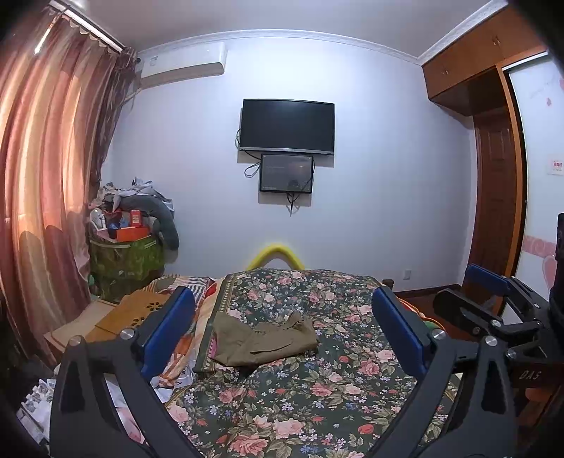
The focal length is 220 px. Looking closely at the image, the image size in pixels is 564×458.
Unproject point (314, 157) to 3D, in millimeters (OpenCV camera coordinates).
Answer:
(252, -552, 1637)

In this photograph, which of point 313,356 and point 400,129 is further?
point 400,129

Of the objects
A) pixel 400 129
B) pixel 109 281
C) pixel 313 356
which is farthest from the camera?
pixel 400 129

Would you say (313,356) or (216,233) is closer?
(313,356)

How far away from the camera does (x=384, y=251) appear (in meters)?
1.79

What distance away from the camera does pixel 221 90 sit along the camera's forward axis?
1.52m

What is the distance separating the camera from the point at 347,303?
2.695ft

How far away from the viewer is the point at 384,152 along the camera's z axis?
1.64 metres

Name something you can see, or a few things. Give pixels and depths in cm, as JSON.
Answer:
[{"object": "olive pants", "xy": [263, 340], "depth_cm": 55.3}, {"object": "floral bed", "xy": [317, 395], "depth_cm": 34.8}]

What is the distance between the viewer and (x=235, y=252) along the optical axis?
68.73 inches

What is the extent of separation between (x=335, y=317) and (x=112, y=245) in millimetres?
1524

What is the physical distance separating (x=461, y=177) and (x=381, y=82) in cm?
130.3

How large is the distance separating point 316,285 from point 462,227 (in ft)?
6.70

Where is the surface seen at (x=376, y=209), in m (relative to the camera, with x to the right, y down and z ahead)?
(0.794, -0.154, 1.721)

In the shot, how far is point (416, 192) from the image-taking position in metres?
1.71

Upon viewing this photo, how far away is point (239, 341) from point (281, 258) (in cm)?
117.5

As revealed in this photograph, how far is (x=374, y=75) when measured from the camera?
1510 mm

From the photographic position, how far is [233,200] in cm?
167.8
